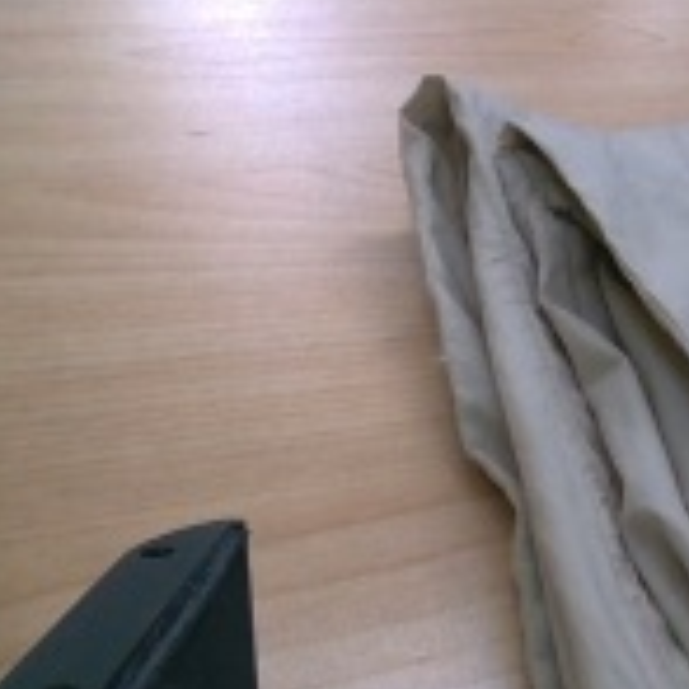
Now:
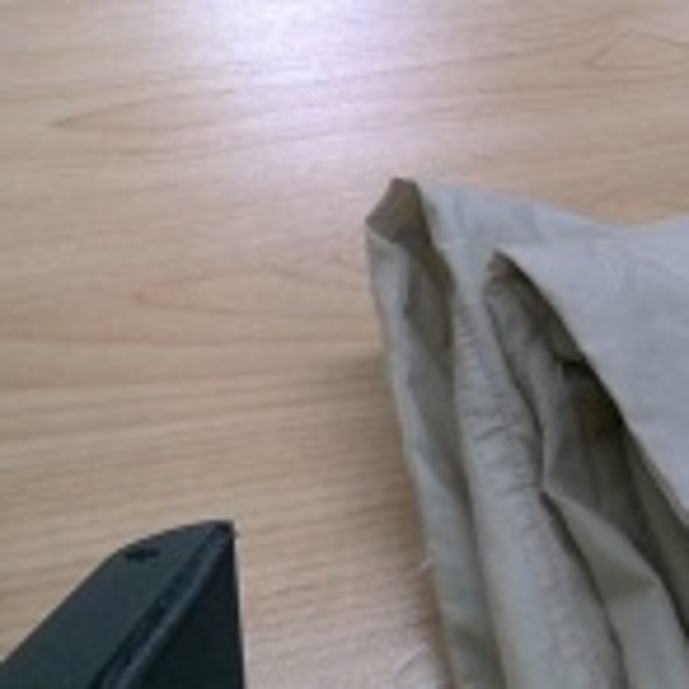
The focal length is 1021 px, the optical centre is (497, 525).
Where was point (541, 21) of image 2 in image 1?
[530, 7]
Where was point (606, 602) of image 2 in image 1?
[584, 387]
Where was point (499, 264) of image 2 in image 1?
[507, 134]
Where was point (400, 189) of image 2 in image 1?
[430, 83]
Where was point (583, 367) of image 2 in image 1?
[569, 213]
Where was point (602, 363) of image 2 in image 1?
[588, 196]
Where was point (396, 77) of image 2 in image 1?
[410, 39]
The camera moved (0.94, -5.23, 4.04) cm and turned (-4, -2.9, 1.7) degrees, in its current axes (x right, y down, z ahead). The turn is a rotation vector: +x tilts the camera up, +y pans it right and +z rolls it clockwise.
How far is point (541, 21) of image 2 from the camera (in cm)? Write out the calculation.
Same point in image 1: (530, 7)
Lens distortion: small
Without the rotation = (530, 7) rotated by (4, 2.9, -1.7) degrees = (567, -89)
Parallax in y = -89 - 21 = -110 px
Pixels from centre = -89 - 525 = -614 px
Depth = (focal length * move down - pixels from centre * move ahead) / parallax = (1021 * (-5.23) - (-614) * 4.04) / (-110) = (-5339.83 - (-2480.56)) / (-110) = -2859.27 / (-110) = 26.0 cm
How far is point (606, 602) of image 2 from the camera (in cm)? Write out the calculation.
Same point in image 1: (584, 387)
Lens distortion: small
Without the rotation = (584, 387) rotated by (4, 2.9, -1.7) degrees = (632, 309)
Parallax in y = 309 - 602 = -293 px
Pixels from centre = 309 - 525 = -216 px
Depth = (focal length * move down - pixels from centre * move ahead) / parallax = (1021 * (-5.23) - (-216) * 4.04) / (-293) = (-5339.83 - (-872.64)) / (-293) = -4467.19 / (-293) = 15.2 cm
